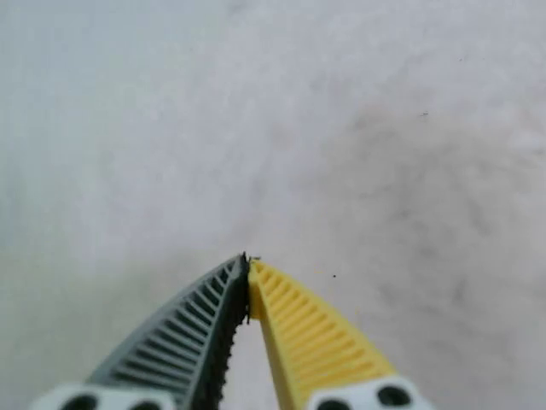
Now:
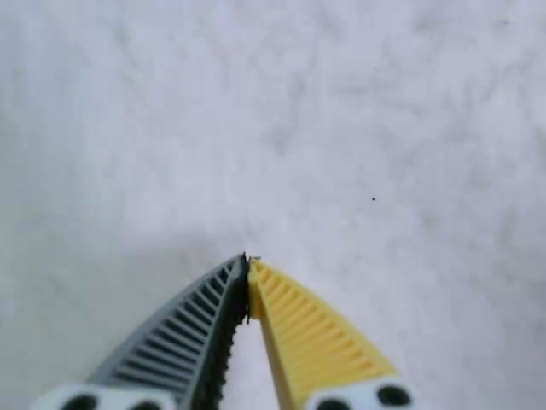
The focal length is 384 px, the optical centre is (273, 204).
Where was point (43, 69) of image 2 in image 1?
[39, 196]
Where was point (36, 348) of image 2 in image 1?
out of view
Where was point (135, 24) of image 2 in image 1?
[116, 151]
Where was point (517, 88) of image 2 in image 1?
[443, 165]
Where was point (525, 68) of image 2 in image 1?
[447, 148]
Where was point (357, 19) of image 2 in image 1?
[301, 125]
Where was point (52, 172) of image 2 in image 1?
[46, 285]
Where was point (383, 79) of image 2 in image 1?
[329, 171]
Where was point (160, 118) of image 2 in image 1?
[141, 226]
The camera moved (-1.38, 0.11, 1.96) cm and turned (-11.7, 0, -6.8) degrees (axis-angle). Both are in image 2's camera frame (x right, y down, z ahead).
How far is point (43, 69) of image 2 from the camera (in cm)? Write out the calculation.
Same point in image 1: (39, 196)
Lens distortion: small
Without the rotation = (39, 196) rotated by (11.7, 0, 6.8) degrees = (39, 87)
Disparity in y = 87 - 69 = 18 px
Pixels from centre = 87 - 204 = -117 px
Depth = (focal length * move down - pixels from centre * move ahead) / disparity = (384 * 0.11 - (-117) * 1.96) / 18 = (42.24 - (-229.32)) / 18 = 271.56 / 18 = 15.1 cm
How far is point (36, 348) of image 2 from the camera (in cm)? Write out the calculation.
Same point in image 1: out of view, so can't triangulate
Depth by eye ≈ 13.8 cm
